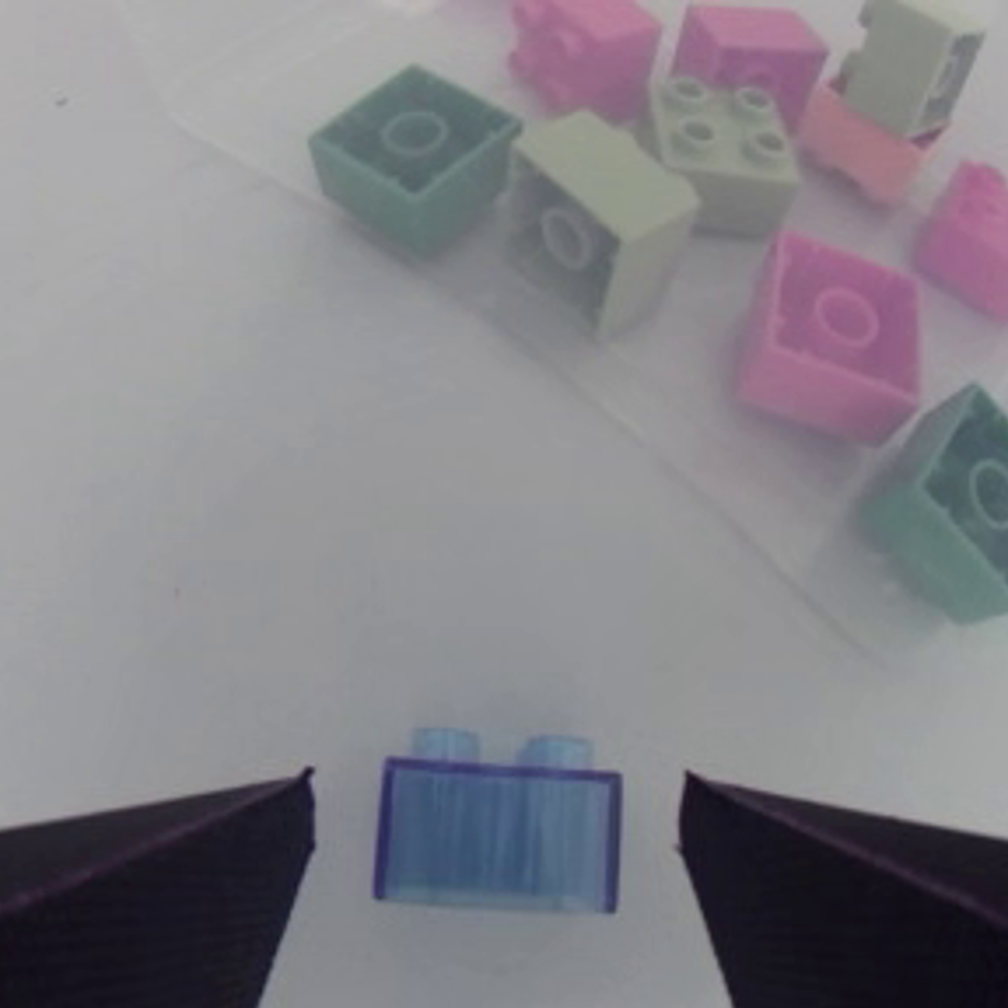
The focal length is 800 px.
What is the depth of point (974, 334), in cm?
16.7
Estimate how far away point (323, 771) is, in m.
0.129
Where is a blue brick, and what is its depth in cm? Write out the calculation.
Position in the image: (502, 841)
Edges: (380, 814), (621, 828)
Span in pixels = √((621 − 380)² + (828 − 814)²) = 241 px
Real span ≈ 3.2 cm
Depth = focal length × real span ÷ span in pixels = 800 × 3.2 ÷ 241 = 10.6 cm
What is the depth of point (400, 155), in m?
0.141
